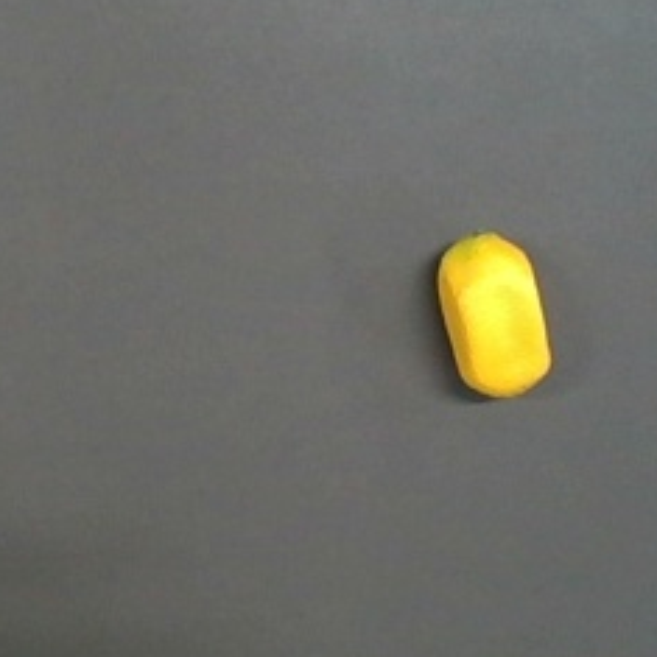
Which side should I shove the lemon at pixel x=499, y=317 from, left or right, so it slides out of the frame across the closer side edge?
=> left
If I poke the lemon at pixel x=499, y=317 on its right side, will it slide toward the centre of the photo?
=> yes
